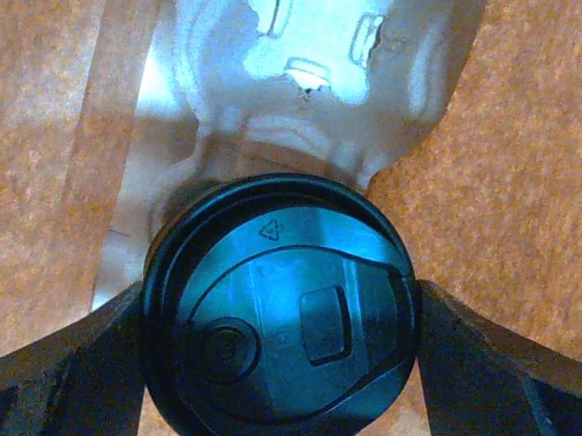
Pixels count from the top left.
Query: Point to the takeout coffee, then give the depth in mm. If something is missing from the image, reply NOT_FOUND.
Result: (x=279, y=319), 128 mm
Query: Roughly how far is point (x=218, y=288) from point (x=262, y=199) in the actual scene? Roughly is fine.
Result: 30 mm
